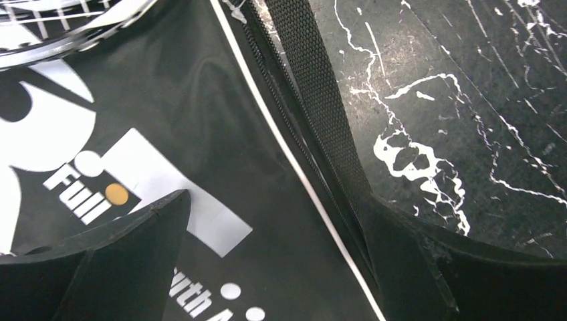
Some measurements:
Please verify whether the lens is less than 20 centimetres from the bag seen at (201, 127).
Yes.

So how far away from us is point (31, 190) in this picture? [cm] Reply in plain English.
About 14.6 centimetres from the camera.

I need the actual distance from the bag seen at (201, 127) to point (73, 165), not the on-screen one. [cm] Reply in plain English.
Around 6.7 centimetres, point to point.

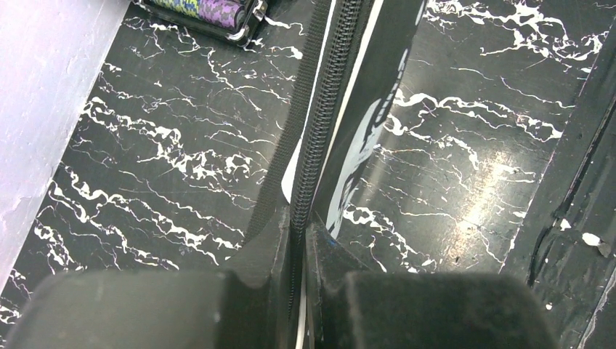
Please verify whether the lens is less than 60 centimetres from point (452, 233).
Yes.

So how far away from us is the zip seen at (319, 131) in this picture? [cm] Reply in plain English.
About 11.0 centimetres from the camera.

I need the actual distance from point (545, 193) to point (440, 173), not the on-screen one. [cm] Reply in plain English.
Around 12.0 centimetres, point to point.

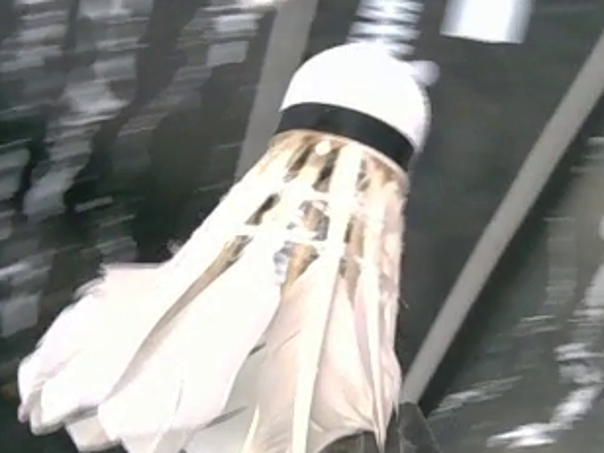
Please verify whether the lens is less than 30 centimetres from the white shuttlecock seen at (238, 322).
Yes.

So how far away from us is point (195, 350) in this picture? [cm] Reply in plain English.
About 12.3 centimetres from the camera.

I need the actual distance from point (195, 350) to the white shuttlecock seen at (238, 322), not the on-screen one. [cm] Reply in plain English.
Around 0.7 centimetres, point to point.

